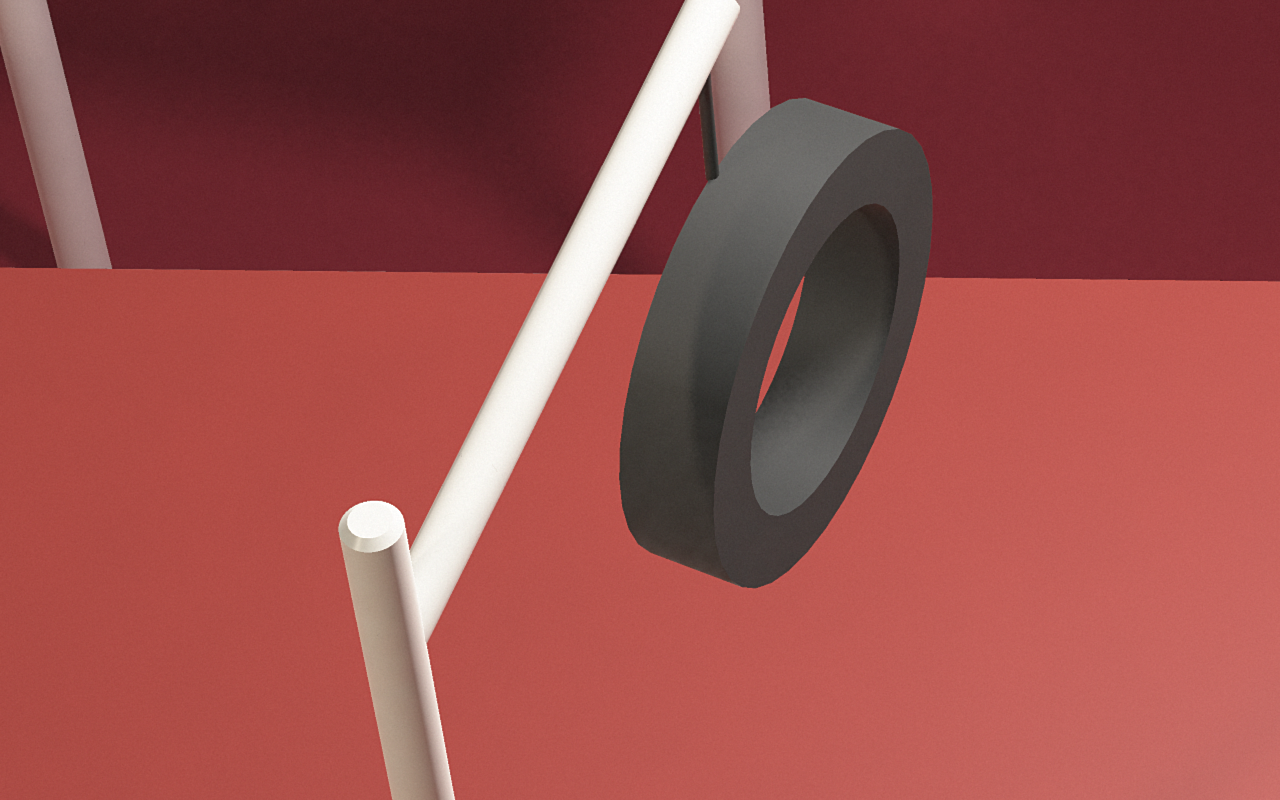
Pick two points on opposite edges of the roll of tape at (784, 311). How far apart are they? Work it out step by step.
Real size ≈ 10.9 cm
Edge pixels: (697, 569), (852, 114)
Apparent size = sqrt((852 - 697)^2 + (569 - 114)^2) = 481 px
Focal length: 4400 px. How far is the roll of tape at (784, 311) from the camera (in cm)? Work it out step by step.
Depth = focal length * real size / apparent size = 4400 * 10.9 / 481 = 99.7 cm
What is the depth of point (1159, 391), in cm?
130.3
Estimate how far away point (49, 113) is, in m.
2.257
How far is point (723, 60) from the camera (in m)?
2.073
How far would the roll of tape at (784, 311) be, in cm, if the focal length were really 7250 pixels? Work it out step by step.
Depth = focal length * real size / apparent size = 7250 * 10.9 / 481 = 164.3 cm
